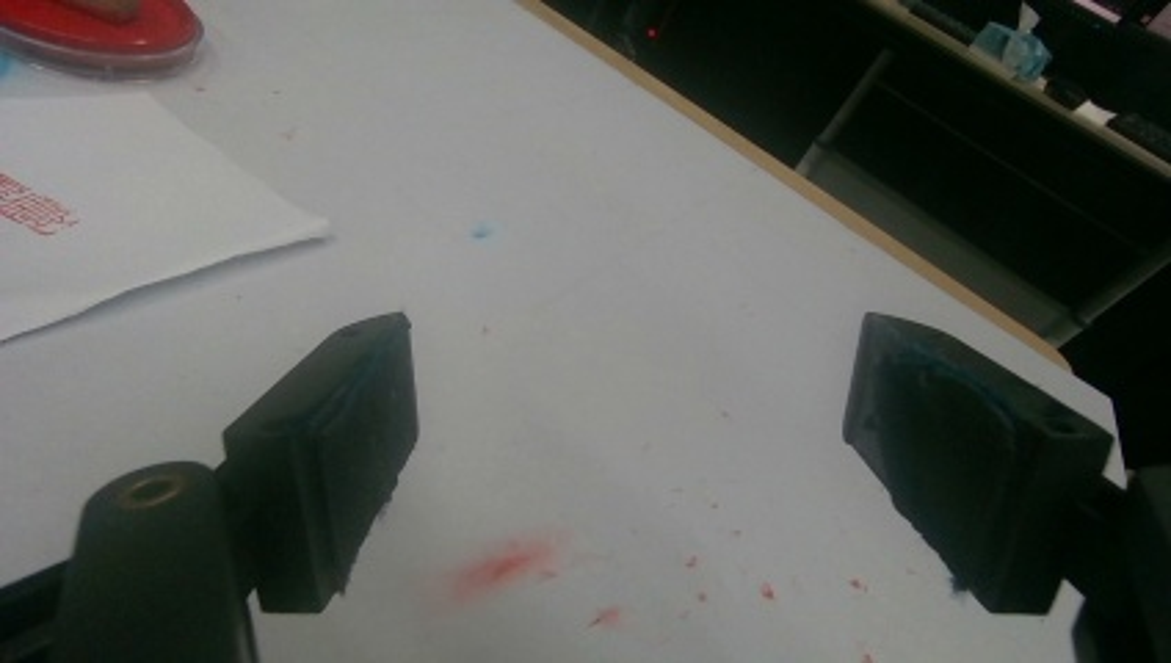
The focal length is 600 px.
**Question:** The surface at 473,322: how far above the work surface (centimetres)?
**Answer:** approximately 0.0 cm

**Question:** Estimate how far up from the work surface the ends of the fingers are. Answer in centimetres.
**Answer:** approximately 8.5 cm

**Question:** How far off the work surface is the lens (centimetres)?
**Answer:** approximately 15.7 cm

